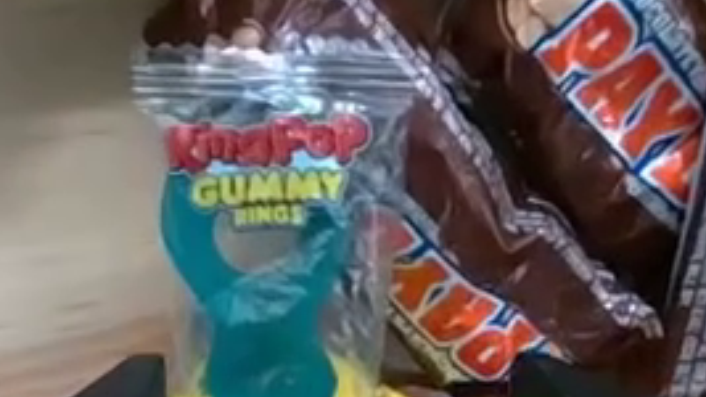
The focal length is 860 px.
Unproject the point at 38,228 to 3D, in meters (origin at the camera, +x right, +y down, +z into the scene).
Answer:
(-0.053, 0.005, 0.140)

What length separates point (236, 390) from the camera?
4.77 inches

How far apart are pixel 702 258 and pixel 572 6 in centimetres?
4.1

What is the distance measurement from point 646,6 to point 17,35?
0.311 feet

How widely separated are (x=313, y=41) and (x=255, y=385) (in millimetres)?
50

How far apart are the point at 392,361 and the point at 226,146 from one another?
4.8 cm

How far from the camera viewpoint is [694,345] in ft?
0.425

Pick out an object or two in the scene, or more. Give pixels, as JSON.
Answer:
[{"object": "blue gummy ring", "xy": [268, 255]}]

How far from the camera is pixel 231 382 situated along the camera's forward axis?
4.76 inches

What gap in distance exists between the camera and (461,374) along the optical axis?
13.4 centimetres

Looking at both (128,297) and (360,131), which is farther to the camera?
(128,297)

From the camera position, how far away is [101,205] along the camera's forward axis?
0.464 feet

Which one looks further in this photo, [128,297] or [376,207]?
[128,297]

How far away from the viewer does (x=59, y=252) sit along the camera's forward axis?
141 millimetres

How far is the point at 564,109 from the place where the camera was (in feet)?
0.420

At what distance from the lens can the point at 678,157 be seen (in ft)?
0.431

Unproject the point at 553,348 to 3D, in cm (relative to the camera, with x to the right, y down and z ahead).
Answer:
(3.0, 2.3, 13.2)
